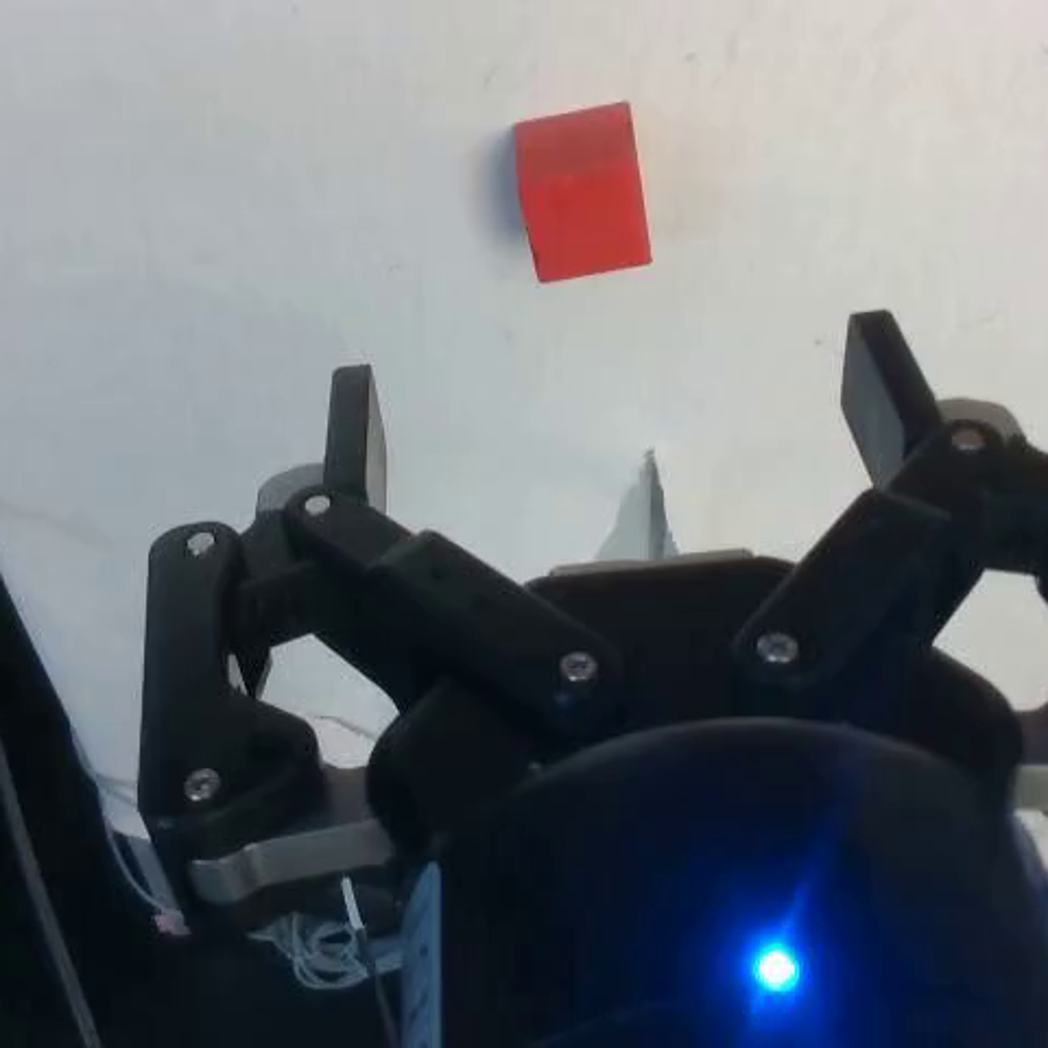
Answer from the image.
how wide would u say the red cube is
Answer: 4.8 cm.
